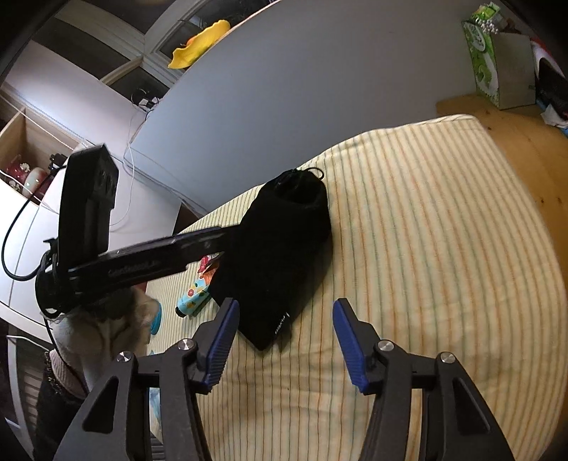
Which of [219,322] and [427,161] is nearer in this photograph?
[219,322]

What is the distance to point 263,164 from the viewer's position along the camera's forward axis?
674 millimetres

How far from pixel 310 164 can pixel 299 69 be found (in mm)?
363

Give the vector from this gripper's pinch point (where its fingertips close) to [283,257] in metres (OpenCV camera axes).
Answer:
(-0.003, -0.026, 0.038)

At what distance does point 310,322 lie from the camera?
0.525 feet

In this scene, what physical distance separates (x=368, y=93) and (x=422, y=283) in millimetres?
536

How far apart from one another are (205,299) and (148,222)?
0.583 meters

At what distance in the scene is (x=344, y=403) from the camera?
0.117 metres

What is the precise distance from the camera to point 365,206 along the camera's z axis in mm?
170

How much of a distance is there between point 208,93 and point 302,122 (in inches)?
10.64

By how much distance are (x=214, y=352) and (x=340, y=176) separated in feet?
0.605

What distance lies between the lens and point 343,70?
1.272 ft

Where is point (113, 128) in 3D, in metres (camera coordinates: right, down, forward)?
(-0.667, -0.453, 0.560)

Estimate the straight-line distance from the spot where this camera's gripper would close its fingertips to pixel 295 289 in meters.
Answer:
0.039

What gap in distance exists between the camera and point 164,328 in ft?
0.991

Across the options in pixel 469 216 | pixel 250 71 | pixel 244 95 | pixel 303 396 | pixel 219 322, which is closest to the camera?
pixel 219 322

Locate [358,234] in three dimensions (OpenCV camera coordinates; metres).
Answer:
(0.057, -0.008, 0.165)

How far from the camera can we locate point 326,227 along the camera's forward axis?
0.175 metres

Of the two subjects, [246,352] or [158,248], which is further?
[246,352]

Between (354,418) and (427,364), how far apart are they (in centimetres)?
8.4

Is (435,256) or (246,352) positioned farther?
(246,352)

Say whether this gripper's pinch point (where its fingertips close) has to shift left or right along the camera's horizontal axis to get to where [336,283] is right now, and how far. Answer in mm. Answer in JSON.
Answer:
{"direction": "right", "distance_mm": 38}

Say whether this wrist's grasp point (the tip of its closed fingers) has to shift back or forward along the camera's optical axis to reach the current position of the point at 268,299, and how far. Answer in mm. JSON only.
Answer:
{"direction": "forward", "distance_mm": 37}

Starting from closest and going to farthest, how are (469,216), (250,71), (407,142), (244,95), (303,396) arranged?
(469,216) → (303,396) → (407,142) → (250,71) → (244,95)

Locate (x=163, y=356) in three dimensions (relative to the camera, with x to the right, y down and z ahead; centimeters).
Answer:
(-4.6, 4.3, 6.6)

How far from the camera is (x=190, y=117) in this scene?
50.2 centimetres

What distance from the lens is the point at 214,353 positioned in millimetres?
74
